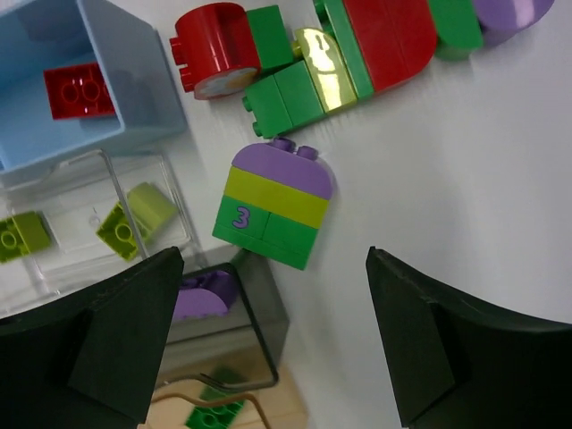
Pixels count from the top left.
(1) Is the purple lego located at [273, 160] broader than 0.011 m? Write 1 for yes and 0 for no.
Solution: 1
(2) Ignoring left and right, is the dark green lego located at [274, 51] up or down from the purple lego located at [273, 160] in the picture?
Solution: up
